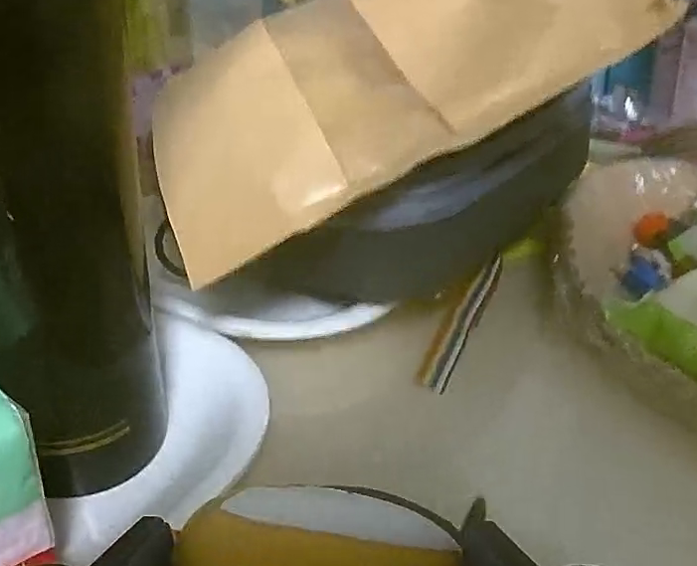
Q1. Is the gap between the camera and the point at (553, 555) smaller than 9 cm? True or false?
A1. False.

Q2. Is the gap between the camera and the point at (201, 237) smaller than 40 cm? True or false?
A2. True.

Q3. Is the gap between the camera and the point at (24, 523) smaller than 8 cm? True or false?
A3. False.

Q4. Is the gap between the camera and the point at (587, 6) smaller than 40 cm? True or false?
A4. True.

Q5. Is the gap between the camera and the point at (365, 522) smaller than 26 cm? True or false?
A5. True.

